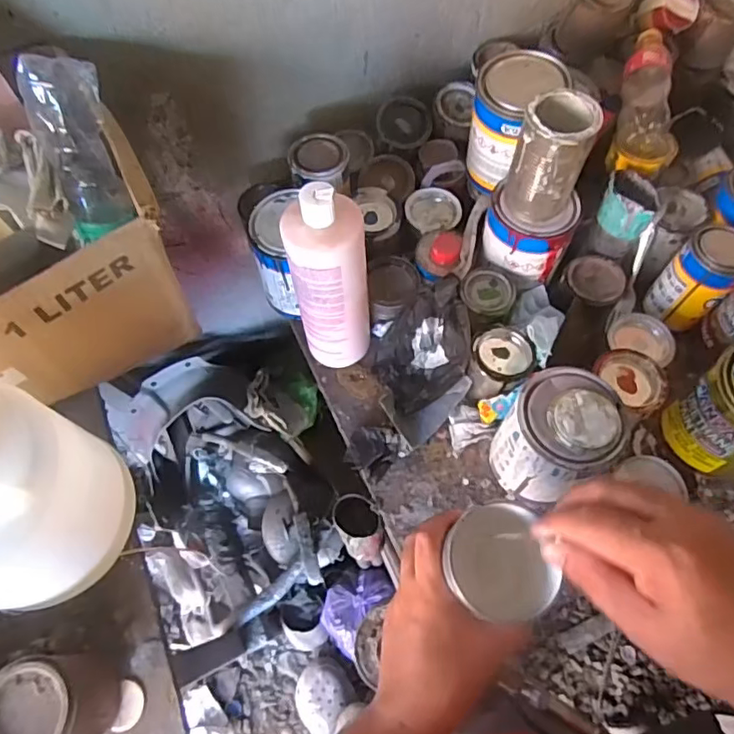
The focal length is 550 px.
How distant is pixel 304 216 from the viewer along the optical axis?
0.50 metres

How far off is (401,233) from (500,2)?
32.6 cm

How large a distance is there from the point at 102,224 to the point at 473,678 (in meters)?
0.45

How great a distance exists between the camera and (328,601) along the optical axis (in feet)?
3.79

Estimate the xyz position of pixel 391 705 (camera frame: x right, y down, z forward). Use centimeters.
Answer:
(1.7, 23.1, 37.7)

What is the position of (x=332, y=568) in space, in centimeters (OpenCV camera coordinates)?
(-8.0, 46.4, 127.1)

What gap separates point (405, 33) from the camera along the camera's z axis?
696mm

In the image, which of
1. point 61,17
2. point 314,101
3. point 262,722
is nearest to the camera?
point 61,17

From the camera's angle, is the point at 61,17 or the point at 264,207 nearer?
the point at 61,17

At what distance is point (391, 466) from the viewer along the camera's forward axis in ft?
2.08

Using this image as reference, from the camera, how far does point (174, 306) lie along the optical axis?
52.6 cm

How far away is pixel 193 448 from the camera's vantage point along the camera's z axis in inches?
43.22

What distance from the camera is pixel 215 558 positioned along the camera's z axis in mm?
1051

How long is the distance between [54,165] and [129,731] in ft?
1.51

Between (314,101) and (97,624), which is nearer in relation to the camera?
(97,624)

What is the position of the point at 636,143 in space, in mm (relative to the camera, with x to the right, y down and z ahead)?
(315, -262, 647)

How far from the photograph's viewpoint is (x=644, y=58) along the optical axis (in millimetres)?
671

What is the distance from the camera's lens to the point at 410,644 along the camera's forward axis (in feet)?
1.29

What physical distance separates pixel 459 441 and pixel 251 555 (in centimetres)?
78.6

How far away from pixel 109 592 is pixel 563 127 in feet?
2.04

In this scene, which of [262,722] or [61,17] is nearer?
[61,17]

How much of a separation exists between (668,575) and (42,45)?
2.132ft

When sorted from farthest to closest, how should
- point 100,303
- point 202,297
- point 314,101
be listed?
1. point 202,297
2. point 314,101
3. point 100,303
